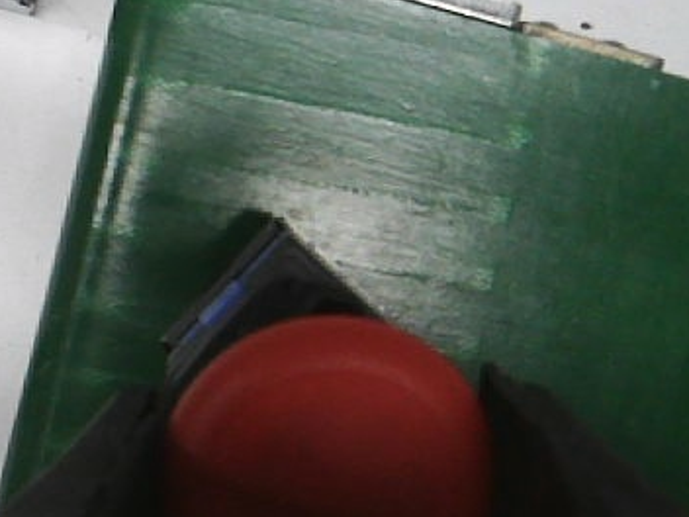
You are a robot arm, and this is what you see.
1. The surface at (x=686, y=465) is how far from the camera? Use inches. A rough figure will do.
8 in
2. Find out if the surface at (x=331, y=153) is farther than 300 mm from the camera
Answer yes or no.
No
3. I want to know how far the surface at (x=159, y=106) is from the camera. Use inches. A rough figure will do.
7 in
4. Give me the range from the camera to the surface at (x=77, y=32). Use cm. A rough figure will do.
25 cm
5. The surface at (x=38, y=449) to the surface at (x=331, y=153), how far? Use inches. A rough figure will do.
3 in
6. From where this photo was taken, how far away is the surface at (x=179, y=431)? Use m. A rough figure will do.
0.11 m
